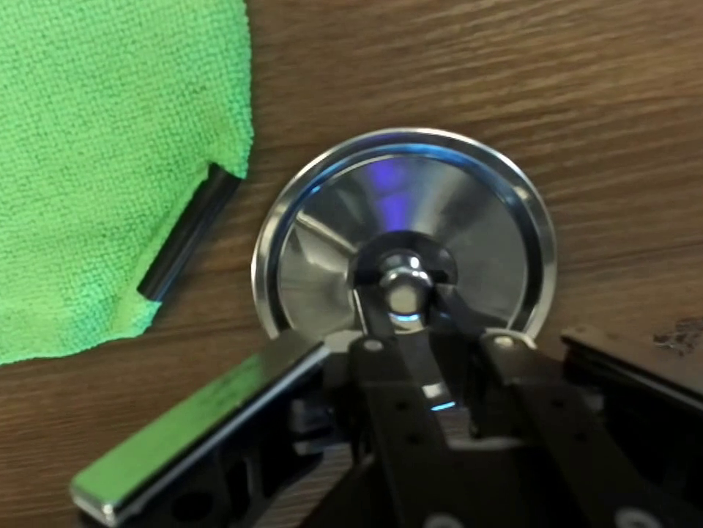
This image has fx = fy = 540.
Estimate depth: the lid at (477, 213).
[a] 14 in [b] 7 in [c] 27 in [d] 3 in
b
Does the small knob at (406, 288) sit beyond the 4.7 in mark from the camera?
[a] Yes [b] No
a
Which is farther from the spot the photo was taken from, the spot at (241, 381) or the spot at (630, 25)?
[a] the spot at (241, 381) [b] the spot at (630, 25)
b
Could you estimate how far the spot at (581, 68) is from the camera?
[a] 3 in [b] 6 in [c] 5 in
b
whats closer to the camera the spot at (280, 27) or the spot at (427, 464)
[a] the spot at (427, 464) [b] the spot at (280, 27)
a
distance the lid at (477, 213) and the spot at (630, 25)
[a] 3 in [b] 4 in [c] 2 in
a
